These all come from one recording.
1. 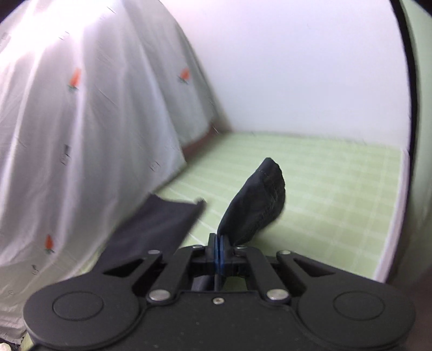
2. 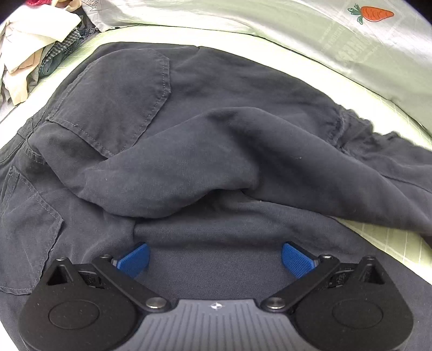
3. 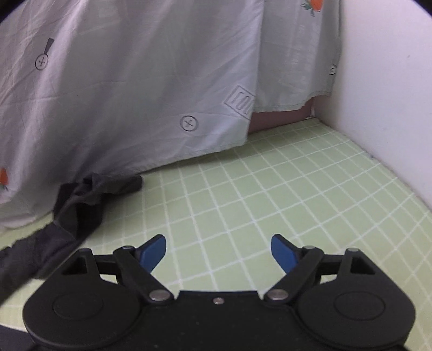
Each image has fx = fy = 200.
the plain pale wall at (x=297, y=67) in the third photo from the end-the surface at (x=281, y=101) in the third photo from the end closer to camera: plain pale wall at (x=297, y=67) in the third photo from the end
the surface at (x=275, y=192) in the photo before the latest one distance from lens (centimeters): 14.9
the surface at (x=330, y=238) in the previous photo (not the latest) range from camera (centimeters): 13.5
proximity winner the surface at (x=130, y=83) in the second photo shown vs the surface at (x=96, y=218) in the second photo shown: surface at (x=96, y=218) in the second photo shown
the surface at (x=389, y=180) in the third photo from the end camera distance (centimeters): 26.7
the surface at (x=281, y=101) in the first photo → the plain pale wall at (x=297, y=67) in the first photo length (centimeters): 10.9
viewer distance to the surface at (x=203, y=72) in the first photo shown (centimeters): 57.8
